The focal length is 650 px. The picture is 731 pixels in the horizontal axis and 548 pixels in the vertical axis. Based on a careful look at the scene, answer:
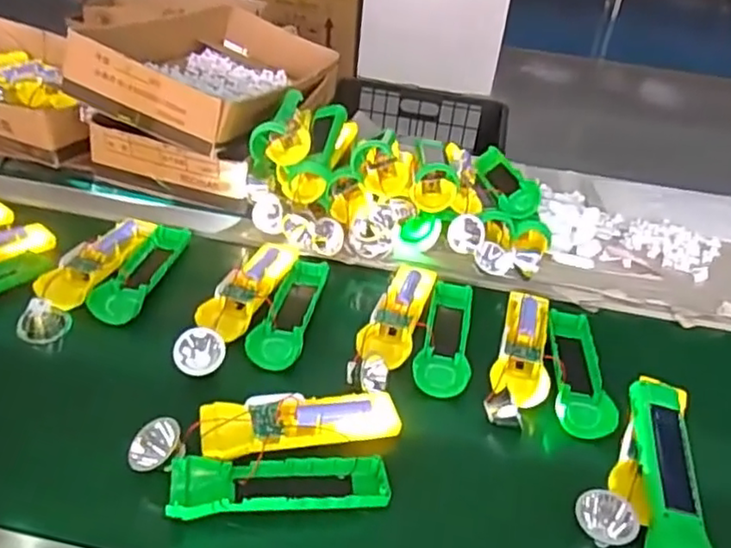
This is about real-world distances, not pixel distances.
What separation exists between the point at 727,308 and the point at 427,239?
33.7 cm

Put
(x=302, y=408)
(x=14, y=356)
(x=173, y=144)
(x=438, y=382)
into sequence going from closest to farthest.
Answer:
(x=302, y=408), (x=438, y=382), (x=14, y=356), (x=173, y=144)

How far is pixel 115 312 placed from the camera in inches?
25.20

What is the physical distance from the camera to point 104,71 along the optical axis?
0.733 meters

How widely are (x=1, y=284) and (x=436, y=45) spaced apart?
239.0cm

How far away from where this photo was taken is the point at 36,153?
32.63 inches

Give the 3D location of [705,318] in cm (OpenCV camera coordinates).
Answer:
(37.3, 4.9, 71.6)

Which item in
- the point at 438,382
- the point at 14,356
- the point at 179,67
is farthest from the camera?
the point at 179,67

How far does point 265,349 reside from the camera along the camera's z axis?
0.614m

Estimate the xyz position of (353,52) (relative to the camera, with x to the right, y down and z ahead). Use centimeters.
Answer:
(-4.9, -93.1, 274.9)

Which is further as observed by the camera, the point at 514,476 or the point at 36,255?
the point at 36,255

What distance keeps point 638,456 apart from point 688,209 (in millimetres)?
478

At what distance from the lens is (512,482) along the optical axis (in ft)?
1.874

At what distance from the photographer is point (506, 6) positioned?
8.402 ft

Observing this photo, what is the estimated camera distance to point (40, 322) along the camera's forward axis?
0.614 metres

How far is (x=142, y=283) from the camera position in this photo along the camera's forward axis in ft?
2.187

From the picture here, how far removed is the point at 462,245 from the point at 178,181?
34.9cm

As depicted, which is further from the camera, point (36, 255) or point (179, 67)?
point (179, 67)

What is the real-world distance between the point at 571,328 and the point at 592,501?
0.226 meters

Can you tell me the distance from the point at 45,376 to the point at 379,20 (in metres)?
2.319

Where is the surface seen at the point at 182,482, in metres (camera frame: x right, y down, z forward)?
(-0.139, 0.159, 0.496)

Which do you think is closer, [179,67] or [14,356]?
[14,356]

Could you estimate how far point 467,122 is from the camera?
1454 millimetres
